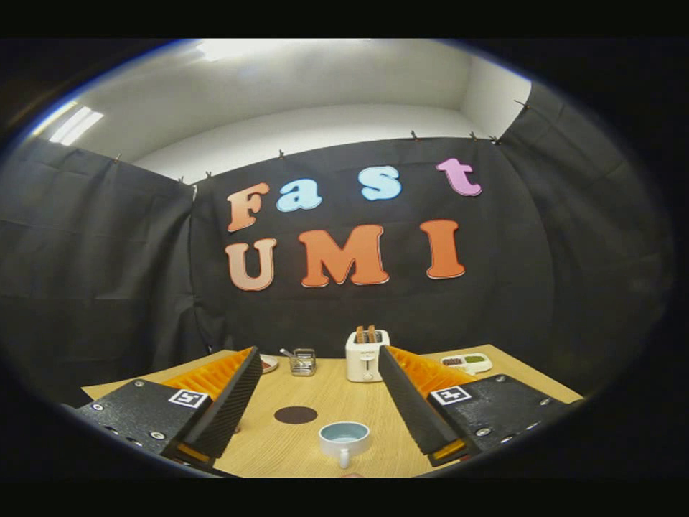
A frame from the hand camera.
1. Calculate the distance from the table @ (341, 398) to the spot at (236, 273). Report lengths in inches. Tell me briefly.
Close to 35.4 inches.
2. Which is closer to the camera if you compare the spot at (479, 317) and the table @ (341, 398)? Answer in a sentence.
The table @ (341, 398) is nearer the lens.
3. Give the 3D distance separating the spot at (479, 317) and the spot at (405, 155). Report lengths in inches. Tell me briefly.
About 35.5 inches apart.
